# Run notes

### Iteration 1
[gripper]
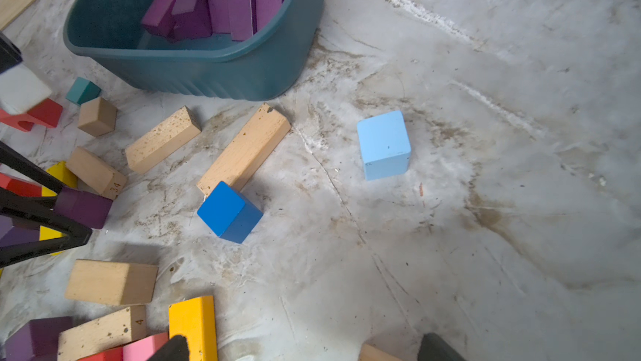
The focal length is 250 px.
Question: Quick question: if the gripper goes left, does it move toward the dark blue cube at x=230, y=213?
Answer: yes

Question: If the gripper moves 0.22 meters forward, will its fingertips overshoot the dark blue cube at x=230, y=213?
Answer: yes


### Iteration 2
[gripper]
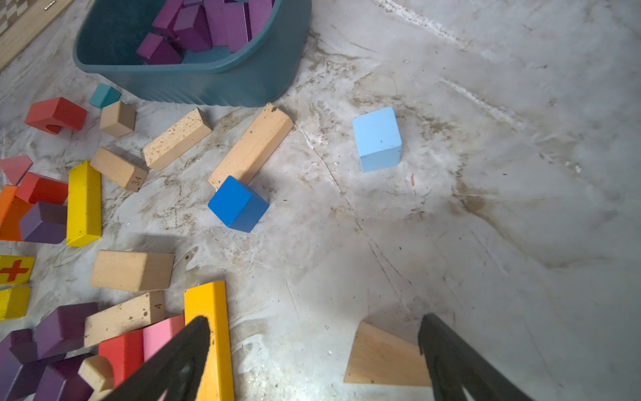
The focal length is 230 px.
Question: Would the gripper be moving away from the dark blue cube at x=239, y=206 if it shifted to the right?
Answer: yes

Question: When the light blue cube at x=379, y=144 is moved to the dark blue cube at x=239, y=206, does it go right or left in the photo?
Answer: left

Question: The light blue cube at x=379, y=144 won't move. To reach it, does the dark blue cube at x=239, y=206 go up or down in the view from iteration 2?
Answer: up

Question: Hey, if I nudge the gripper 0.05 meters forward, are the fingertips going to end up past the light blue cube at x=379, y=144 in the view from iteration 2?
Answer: no

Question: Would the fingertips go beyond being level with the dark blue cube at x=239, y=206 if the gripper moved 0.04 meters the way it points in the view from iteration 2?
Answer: no

